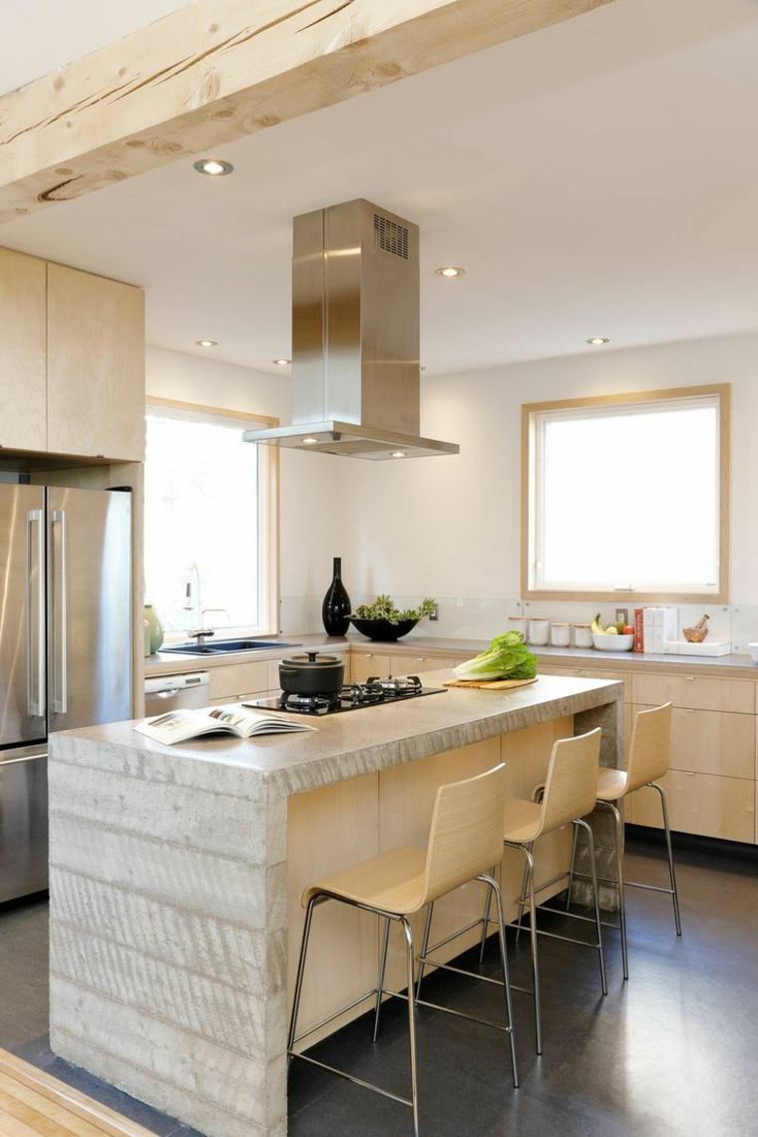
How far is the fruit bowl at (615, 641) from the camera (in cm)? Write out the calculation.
Endpoints: (592, 641), (633, 644)
Actual span: about 23.0 cm
Apparent span = sqrt((633 - 592)^2 + (644 - 641)^2) = 41 px
Focal length: about 940 px
Distance from the camera = focal length * actual span / apparent span = 940 * 23.0 / 41 = 527.3 cm
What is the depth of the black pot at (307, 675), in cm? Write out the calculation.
Endpoints: (278, 675), (344, 675)
Actual span: about 21.5 cm
Apparent span = 344 - 278 = 66 px
Distance from the camera = focal length * actual span / apparent span = 940 * 21.5 / 66 = 306.2 cm
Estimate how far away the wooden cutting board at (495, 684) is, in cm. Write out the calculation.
Endpoints: (442, 685), (534, 683)
Actual span: about 35.3 cm
Apparent span = sqrt((534 - 442)^2 + (685 - 683)^2) = 92 px
Distance from the camera = focal length * actual span / apparent span = 940 * 35.3 / 92 = 360.7 cm
